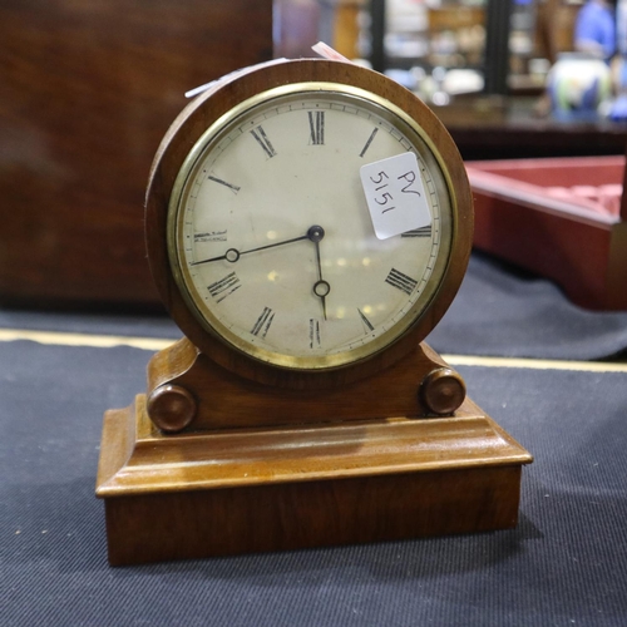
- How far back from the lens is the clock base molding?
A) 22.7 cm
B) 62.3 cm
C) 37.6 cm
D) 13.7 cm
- B) 62.3 cm
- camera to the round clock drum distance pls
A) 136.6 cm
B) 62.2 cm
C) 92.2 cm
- B) 62.2 cm
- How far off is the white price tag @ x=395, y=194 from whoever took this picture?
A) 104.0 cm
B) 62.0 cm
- B) 62.0 cm
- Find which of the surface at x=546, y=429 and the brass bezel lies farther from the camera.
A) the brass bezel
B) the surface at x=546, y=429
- B) the surface at x=546, y=429
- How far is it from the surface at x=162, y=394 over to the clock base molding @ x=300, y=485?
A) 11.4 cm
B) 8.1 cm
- B) 8.1 cm
